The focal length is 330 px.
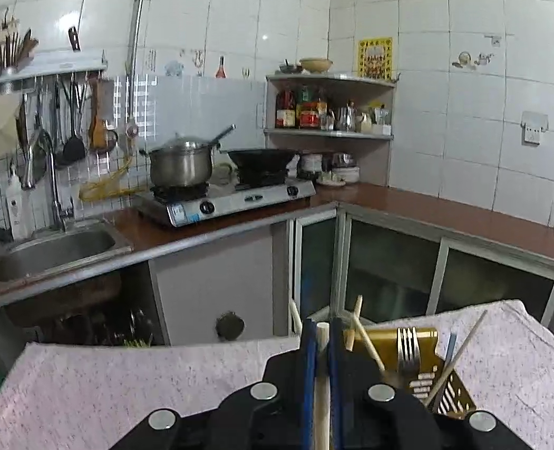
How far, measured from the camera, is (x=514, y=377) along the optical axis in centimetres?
38.5

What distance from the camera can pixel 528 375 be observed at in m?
0.382

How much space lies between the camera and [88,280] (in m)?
0.877

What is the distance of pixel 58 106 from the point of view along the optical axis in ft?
3.294

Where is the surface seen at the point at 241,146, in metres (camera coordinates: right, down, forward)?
(-0.207, -0.441, 1.801)

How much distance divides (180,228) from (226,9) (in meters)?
1.240

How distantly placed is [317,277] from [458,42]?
1527 millimetres

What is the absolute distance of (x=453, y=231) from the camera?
1.124m

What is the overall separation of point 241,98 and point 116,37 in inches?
30.89

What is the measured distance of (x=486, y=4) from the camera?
3.980 feet

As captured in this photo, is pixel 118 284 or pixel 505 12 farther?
pixel 505 12

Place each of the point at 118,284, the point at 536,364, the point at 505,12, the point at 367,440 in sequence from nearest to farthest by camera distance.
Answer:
1. the point at 367,440
2. the point at 536,364
3. the point at 118,284
4. the point at 505,12

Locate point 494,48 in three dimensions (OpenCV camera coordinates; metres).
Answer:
(1.107, -0.986, 1.269)

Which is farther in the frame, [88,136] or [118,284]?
[88,136]

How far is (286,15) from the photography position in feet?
5.750

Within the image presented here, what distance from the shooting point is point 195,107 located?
154.0 cm

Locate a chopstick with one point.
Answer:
(321, 441)

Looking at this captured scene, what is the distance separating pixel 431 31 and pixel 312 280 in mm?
1582

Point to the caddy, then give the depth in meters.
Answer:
(418, 378), 0.298 meters
